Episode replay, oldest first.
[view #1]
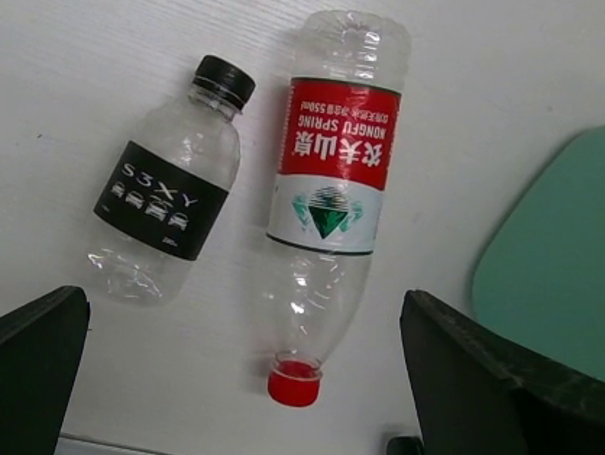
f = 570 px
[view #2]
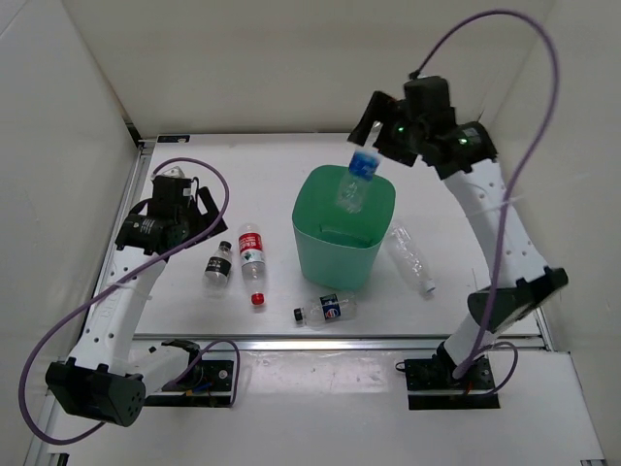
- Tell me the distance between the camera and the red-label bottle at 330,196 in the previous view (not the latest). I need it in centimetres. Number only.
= 30.4
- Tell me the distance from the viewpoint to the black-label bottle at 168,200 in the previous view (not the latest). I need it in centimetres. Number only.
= 27.9
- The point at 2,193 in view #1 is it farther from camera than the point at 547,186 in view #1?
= no
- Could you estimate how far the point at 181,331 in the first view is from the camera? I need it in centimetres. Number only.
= 35.5
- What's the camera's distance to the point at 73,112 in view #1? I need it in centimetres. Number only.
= 31.2
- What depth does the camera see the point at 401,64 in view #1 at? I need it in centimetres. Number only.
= 30.9
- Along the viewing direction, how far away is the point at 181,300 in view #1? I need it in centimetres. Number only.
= 35.2
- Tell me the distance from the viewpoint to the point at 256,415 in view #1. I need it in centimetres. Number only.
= 38.3
